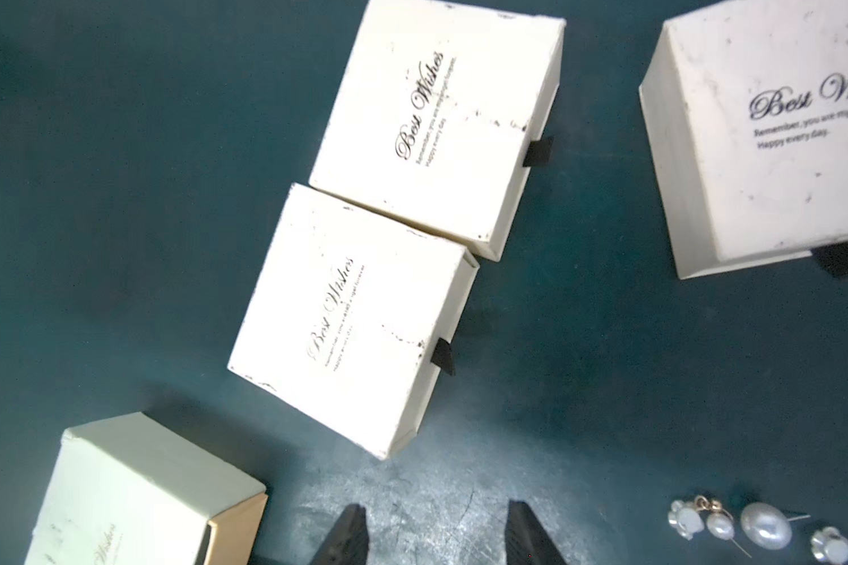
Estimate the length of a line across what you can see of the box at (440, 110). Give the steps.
Actual size ≈ 7.9 cm
Edges: (343, 78), (531, 141)
Size in the image = √((531 - 343)² + (141 - 78)²) = 198 px
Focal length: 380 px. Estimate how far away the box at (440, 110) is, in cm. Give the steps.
Distance = focal length · actual size / size in the image = 380 · 7.9 / 198 = 15.2 cm
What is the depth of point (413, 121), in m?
0.15
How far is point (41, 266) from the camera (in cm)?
24.4
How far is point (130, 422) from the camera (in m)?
0.20
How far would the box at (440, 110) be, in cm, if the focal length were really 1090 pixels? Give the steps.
Distance = focal length · actual size / size in the image = 1090 · 7.9 / 198 = 43.5 cm
